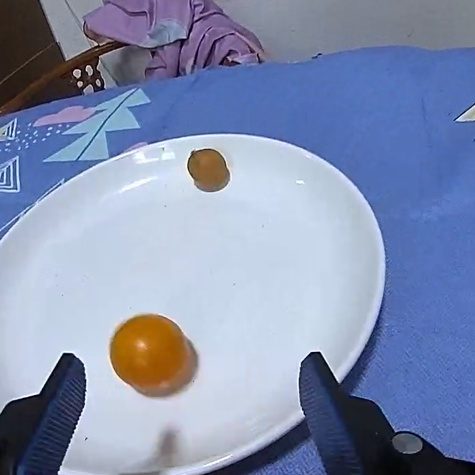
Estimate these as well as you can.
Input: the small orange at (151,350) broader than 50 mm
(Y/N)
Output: N
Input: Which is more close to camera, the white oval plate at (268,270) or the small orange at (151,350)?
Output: small orange
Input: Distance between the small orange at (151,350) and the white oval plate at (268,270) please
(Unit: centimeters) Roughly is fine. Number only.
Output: 9
